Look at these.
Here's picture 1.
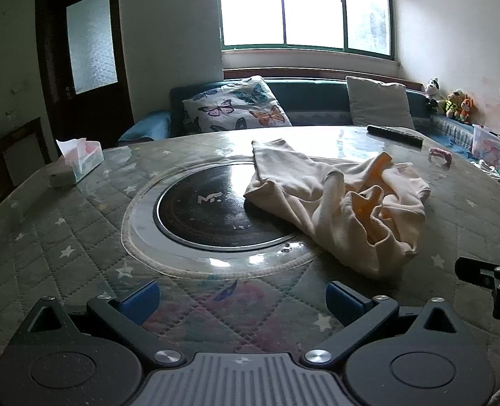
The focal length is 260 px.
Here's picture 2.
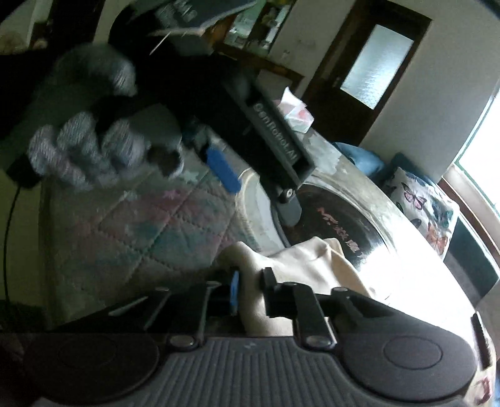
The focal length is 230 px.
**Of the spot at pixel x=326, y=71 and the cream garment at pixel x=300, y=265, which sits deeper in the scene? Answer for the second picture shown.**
spot at pixel x=326, y=71

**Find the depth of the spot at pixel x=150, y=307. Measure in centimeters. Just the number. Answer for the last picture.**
7.3

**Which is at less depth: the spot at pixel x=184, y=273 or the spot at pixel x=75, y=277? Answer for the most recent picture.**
spot at pixel x=75, y=277

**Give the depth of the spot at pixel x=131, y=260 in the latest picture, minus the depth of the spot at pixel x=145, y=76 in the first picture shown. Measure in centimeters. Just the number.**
-161.0

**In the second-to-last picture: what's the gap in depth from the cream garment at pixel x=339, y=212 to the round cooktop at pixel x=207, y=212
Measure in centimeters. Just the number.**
9.8

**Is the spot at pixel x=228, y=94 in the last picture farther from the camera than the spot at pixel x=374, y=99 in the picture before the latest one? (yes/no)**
No.

